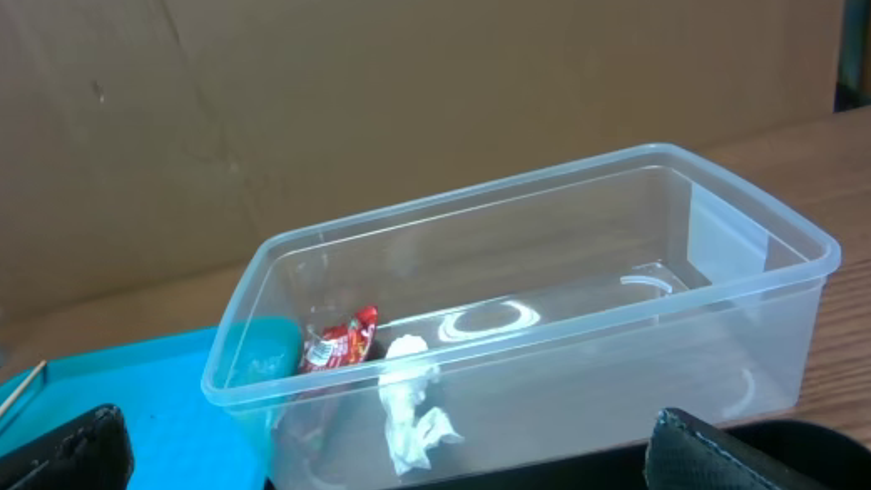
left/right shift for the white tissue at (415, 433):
Right by 0.6 inches
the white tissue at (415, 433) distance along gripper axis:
5.8 inches
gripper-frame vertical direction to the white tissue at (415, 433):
Down
